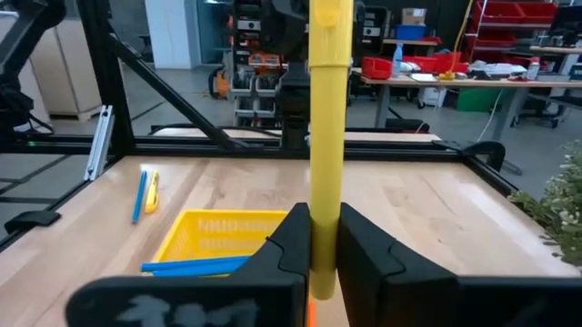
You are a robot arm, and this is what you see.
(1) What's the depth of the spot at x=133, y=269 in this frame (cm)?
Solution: About 33.2 centimeters.
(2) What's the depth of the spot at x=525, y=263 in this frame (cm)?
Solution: About 35.8 centimeters.
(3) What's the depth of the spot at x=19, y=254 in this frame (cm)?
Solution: About 34.7 centimeters.
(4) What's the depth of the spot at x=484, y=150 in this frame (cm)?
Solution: About 61.2 centimeters.
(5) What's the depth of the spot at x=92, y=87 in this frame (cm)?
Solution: About 347.5 centimeters.
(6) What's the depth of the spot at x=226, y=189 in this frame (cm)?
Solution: About 50.0 centimeters.
